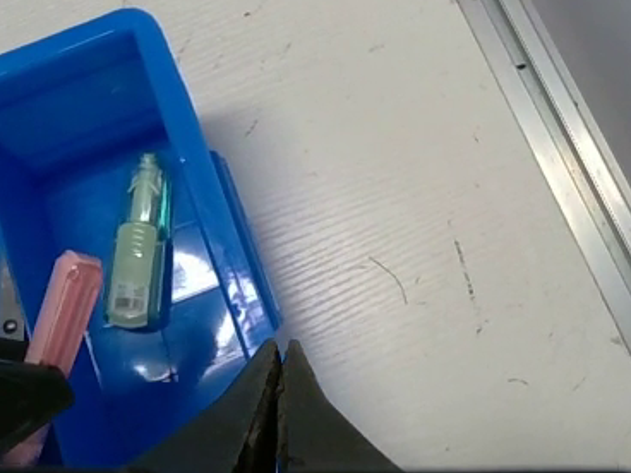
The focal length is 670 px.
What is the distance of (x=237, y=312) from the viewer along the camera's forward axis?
0.23 metres

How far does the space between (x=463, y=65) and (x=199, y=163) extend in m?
0.16

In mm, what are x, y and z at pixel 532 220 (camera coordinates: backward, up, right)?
(-321, 7, 103)

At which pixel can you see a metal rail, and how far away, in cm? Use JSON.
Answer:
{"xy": [583, 204], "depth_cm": 33.4}

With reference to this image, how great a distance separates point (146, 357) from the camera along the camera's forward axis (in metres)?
0.31

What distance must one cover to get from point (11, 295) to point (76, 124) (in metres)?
0.09

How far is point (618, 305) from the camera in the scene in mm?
318

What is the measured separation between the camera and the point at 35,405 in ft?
0.65

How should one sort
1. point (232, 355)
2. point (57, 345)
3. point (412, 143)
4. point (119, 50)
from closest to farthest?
1. point (57, 345)
2. point (119, 50)
3. point (232, 355)
4. point (412, 143)

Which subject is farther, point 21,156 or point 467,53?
point 467,53

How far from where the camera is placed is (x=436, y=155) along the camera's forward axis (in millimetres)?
332

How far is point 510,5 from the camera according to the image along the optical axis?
0.37 m

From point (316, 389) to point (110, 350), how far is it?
0.22m

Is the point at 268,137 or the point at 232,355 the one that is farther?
the point at 268,137

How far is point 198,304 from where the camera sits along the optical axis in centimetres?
31.6

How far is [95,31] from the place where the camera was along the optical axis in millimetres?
264

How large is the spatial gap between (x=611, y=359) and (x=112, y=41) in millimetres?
253

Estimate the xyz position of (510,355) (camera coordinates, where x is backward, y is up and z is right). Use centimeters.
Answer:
(-30.5, -5.5, 8.9)
